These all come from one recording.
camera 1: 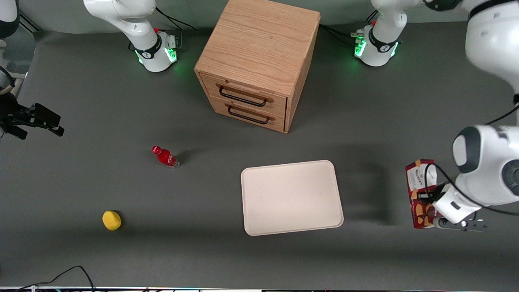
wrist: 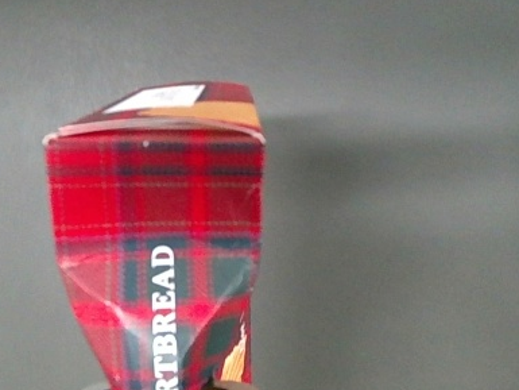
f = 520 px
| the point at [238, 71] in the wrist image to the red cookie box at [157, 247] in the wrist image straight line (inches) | 10 |
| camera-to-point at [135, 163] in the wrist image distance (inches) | 4 |
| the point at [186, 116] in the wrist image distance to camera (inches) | 4 |
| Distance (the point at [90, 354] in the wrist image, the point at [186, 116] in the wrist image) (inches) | 12 |
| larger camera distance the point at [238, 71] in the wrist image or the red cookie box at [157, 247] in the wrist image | point at [238, 71] in the wrist image |
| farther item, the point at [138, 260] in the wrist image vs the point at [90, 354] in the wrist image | point at [90, 354] in the wrist image |
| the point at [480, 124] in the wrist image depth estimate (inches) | 14 |
